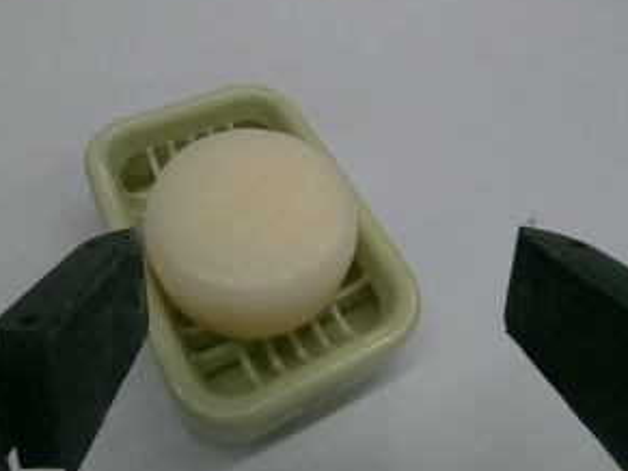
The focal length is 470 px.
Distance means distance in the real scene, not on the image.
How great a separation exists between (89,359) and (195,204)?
0.069m

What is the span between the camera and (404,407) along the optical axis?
0.544 ft

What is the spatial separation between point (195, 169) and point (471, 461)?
0.131m

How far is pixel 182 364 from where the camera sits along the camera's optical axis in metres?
0.132

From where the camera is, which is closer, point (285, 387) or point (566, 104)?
point (285, 387)

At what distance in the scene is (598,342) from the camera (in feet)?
0.260

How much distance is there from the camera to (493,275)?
19.8 cm

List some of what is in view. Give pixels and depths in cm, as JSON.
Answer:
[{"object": "pale green slatted soap dish", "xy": [391, 318], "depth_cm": 14.9}, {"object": "round cream soap bar", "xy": [251, 232], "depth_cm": 13.3}]

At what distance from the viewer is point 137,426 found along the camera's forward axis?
0.150m

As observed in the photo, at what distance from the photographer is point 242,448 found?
15.2 centimetres

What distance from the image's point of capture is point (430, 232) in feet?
0.672

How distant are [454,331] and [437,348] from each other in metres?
0.010

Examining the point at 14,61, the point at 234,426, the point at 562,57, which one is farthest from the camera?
the point at 562,57

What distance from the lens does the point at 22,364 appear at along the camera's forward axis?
0.062 meters

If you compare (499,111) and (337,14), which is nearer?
(499,111)

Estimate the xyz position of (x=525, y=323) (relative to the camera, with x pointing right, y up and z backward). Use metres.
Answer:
(0.041, -0.017, -0.096)

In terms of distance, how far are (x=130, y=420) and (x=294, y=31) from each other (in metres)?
0.214

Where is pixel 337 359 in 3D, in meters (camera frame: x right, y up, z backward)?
(0.007, -0.036, -0.139)
